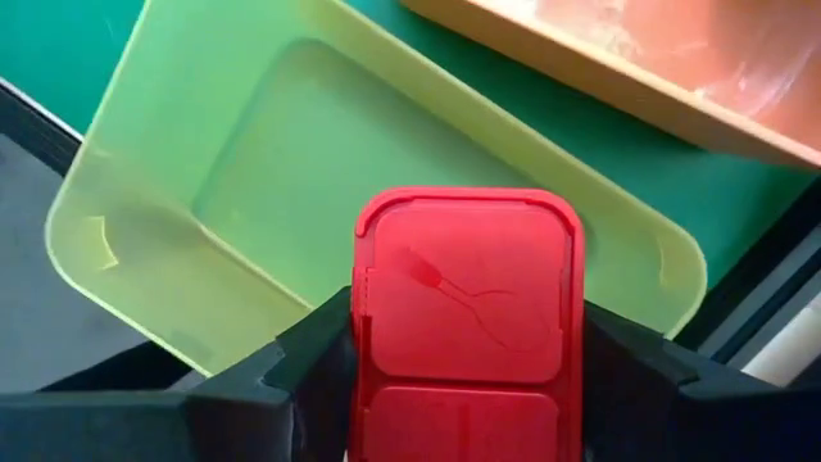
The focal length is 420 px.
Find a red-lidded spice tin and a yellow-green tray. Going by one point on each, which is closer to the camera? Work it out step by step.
Red-lidded spice tin: at (468, 289), depth ≈ 8.4 cm
Yellow-green tray: at (257, 193), depth ≈ 20.6 cm
Depths: 8.4 < 20.6
Answer: red-lidded spice tin
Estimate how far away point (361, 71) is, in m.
0.189
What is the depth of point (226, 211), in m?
0.209
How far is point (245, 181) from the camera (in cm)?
20.5
